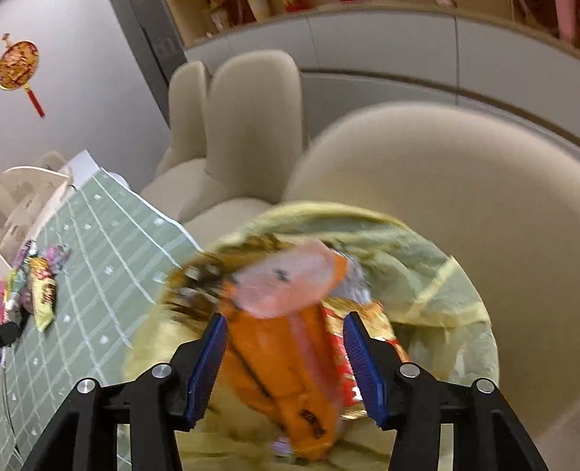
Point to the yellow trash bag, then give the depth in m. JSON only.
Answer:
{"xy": [436, 307], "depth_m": 0.163}

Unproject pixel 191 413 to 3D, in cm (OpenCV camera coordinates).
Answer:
(-2.7, 4.9, 5.9)

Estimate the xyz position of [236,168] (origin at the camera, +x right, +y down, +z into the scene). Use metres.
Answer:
(-0.165, -0.211, 0.810)

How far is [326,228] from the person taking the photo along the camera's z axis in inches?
8.60

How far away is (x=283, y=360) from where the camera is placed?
13.9 cm

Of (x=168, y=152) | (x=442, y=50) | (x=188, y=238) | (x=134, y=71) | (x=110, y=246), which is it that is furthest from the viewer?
(x=134, y=71)

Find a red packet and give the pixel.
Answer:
[336,351]

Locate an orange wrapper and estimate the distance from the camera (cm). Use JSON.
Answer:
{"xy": [284, 377], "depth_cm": 13.8}

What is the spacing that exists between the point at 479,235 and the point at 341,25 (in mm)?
681

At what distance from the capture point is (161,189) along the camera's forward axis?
3.607ft

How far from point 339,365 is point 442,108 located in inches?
7.89

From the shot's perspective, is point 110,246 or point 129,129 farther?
point 129,129

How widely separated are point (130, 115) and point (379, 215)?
7.248 ft

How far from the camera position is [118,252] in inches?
12.64

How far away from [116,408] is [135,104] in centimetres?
228.8

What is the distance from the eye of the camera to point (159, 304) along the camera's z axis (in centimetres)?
15.9

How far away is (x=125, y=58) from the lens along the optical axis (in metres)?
1.436

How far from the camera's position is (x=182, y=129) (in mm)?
1081

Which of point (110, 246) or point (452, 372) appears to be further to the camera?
point (110, 246)

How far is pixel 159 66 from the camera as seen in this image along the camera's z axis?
133.7cm
